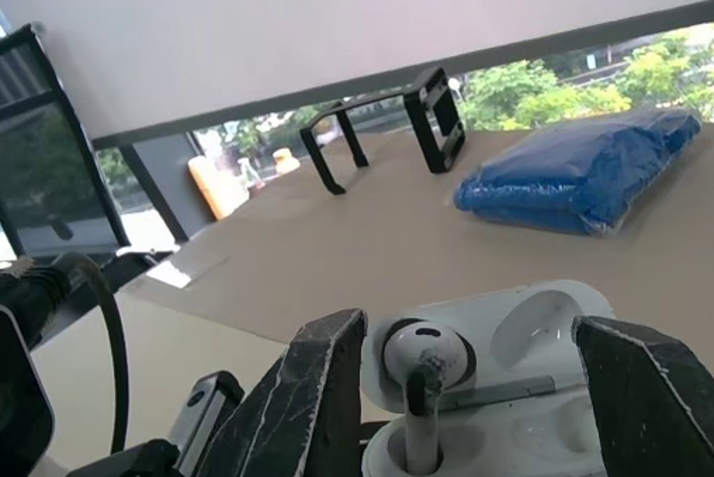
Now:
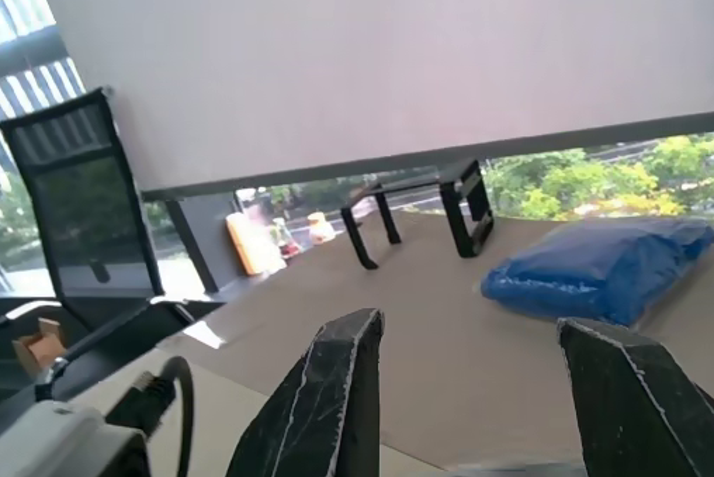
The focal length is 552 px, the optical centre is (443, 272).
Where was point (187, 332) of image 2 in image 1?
[150, 274]
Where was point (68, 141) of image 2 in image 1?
[7, 89]
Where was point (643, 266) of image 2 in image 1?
[623, 161]
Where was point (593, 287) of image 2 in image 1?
[572, 185]
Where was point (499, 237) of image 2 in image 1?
[471, 149]
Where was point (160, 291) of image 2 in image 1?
[126, 242]
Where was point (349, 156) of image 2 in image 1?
[309, 84]
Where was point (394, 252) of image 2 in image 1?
[361, 175]
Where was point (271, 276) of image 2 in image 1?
[236, 210]
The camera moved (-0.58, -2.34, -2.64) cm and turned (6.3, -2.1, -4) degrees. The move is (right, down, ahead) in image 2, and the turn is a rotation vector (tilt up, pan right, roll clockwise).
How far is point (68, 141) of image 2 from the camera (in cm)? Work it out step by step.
Same point in image 1: (7, 89)
Lens distortion: too large to triangulate
Estimated depth ≈ 113.8 cm
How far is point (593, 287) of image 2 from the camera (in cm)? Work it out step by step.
Same point in image 1: (572, 185)
Lens distortion: small
Corrected for the turn = (572, 185) rotated by (-6.3, 2.1, 4) degrees = (596, 256)
Shift in y = 256 - 287 = -31 px
Pixels from centre = 256 - 272 = -16 px
Depth = (focal length · move down - pixels from centre · move ahead) / shift = (552 · (-2.34) - (-16) · (-2.64)) / (-31) = (-1291.68 - 42.24) / (-31) = -1333.92 / (-31) = 43.0 cm
